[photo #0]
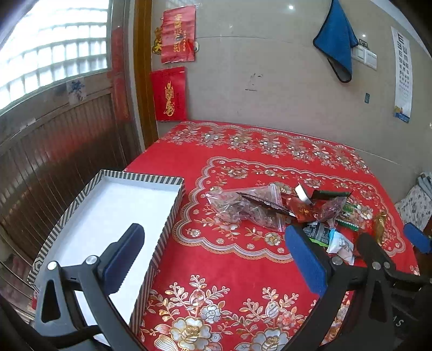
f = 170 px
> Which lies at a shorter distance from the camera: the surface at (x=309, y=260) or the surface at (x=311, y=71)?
The surface at (x=309, y=260).
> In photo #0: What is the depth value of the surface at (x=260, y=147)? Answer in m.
Roughly 0.521 m.
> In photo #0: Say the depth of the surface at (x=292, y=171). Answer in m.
Roughly 0.419 m.
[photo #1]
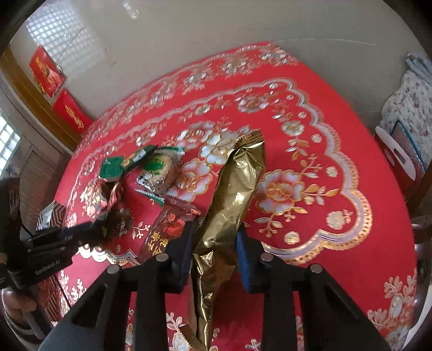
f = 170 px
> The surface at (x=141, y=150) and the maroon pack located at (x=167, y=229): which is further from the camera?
The surface at (x=141, y=150).
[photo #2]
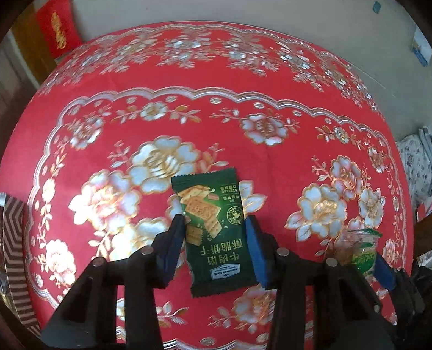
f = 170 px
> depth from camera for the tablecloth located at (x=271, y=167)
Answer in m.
Roughly 0.150 m.
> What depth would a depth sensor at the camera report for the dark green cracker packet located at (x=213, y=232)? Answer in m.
Roughly 0.114 m.
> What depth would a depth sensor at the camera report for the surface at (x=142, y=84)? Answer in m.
Roughly 0.180 m.
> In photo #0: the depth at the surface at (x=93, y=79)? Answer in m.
Roughly 0.389 m.
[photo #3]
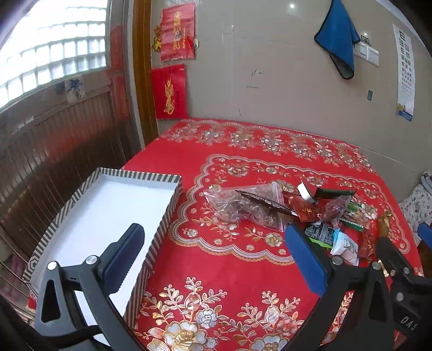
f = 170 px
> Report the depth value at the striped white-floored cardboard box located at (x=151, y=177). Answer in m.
Roughly 0.319 m.
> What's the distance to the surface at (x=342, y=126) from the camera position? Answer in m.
Roughly 0.554 m.
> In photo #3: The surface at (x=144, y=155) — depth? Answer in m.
Roughly 0.449 m.
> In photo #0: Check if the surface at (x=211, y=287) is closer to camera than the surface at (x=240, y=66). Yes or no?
Yes.
